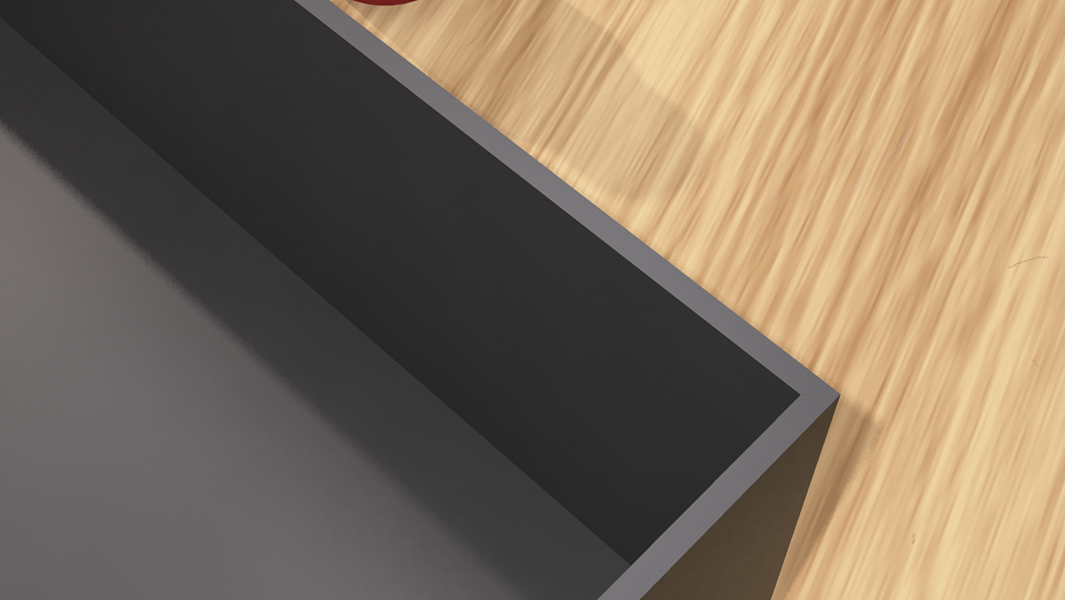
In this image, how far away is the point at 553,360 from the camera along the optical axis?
335mm

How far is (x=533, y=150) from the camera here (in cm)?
44.6

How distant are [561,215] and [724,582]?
7.2 cm

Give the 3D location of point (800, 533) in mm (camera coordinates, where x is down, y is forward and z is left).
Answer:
(55, 386, -63)

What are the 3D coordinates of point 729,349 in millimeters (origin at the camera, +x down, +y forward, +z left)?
(8, 277, -33)

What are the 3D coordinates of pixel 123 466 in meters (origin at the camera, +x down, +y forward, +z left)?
(0.040, 0.391, 0.097)

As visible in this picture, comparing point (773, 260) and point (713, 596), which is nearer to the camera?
point (713, 596)

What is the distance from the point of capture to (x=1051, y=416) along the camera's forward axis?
403 millimetres

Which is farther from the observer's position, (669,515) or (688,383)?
(669,515)

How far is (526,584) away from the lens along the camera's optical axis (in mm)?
376

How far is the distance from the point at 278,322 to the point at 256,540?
59mm

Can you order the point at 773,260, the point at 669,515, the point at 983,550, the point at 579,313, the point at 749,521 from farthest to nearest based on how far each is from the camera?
the point at 773,260 > the point at 983,550 > the point at 669,515 > the point at 579,313 > the point at 749,521

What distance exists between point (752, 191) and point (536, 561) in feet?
0.400

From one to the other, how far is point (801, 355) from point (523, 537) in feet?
0.282

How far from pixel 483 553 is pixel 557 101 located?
137mm

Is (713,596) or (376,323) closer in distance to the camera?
(713,596)

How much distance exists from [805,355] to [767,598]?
8.9 centimetres

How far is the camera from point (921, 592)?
0.379 metres

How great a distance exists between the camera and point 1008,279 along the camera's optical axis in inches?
16.72

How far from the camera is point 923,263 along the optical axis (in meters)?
0.427

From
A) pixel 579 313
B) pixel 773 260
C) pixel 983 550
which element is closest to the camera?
pixel 579 313

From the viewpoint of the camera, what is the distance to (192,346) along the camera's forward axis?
1.342ft

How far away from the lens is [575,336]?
0.319 m
